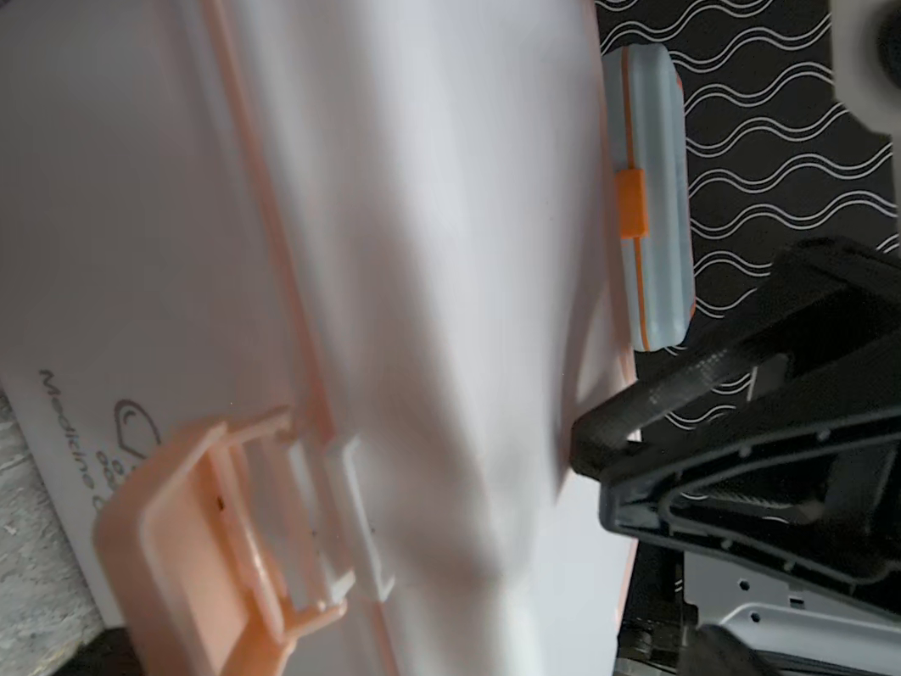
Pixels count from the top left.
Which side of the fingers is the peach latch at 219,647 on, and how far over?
0.031 metres to the left
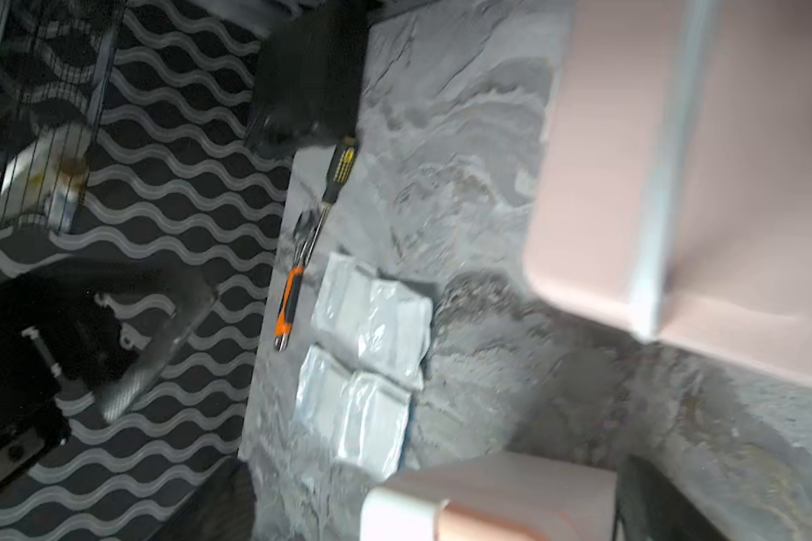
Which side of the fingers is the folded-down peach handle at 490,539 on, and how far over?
0.025 metres to the right
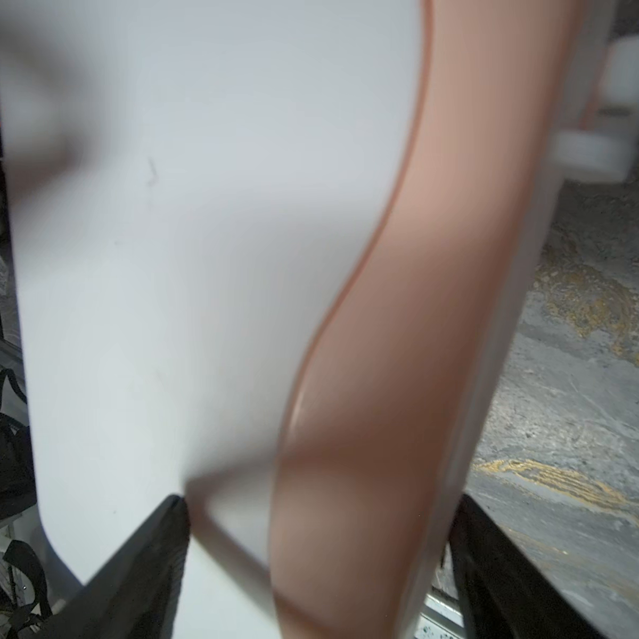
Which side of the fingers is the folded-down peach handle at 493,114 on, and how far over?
0.022 metres to the right
